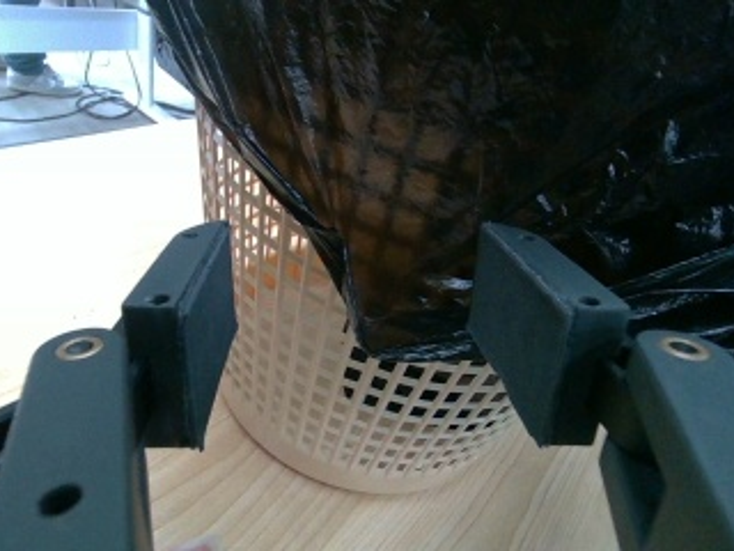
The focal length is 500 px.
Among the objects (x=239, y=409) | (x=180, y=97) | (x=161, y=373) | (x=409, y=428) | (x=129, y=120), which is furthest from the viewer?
(x=180, y=97)

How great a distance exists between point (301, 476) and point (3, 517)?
0.228 metres

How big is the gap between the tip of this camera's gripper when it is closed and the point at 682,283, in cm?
8.5

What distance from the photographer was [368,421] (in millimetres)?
217

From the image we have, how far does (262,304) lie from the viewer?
0.198 metres

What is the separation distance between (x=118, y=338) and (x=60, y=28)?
2032 mm

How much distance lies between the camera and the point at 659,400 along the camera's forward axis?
2.68 inches

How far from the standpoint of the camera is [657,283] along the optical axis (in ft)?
0.412

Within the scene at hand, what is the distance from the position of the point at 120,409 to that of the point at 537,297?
0.069 meters

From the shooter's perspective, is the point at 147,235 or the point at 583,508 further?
the point at 147,235

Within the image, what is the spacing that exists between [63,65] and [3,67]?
24.3cm

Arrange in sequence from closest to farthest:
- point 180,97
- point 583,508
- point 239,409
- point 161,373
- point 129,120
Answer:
1. point 161,373
2. point 239,409
3. point 583,508
4. point 129,120
5. point 180,97

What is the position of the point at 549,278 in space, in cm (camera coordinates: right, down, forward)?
(3.2, 0.1, 9.0)

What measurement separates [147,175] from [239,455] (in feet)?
1.014

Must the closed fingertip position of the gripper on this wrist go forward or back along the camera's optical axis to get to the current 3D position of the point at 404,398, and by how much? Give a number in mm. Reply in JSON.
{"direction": "forward", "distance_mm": 97}

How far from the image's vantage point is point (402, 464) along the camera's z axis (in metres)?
0.241

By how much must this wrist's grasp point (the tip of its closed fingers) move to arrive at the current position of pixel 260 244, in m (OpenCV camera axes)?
(-0.035, -0.007, 0.075)

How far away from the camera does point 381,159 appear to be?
0.458 ft

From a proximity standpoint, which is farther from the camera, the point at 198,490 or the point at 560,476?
the point at 560,476

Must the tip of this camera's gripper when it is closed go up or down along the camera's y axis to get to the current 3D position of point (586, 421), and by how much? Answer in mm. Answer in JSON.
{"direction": "down", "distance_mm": 29}

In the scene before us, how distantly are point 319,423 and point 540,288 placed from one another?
0.519ft

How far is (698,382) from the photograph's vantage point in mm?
70

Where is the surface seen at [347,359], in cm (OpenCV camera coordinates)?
(-0.8, 3.3, 19.5)

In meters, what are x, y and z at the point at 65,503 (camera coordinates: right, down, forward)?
(-0.033, 0.025, 0.052)

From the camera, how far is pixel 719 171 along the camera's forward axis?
0.122 metres

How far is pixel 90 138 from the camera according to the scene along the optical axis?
0.486 metres
